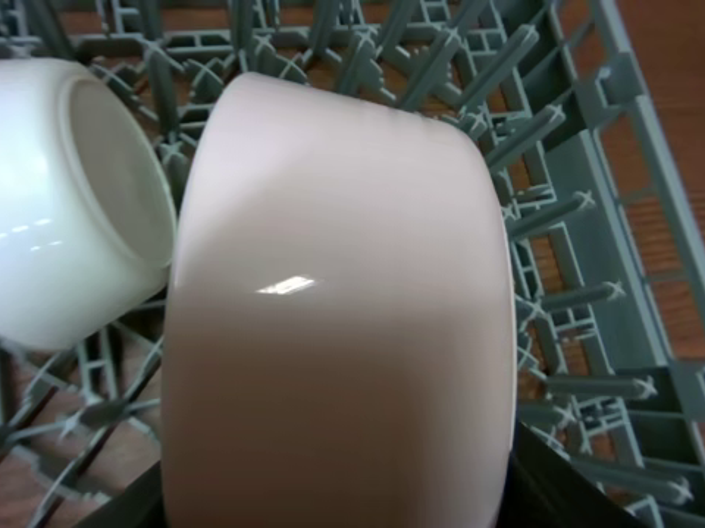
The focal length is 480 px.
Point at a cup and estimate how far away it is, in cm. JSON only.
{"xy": [34, 217], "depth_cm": 15.0}
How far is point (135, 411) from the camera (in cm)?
24.6
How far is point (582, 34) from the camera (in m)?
0.29
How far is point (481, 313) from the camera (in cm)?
7.4
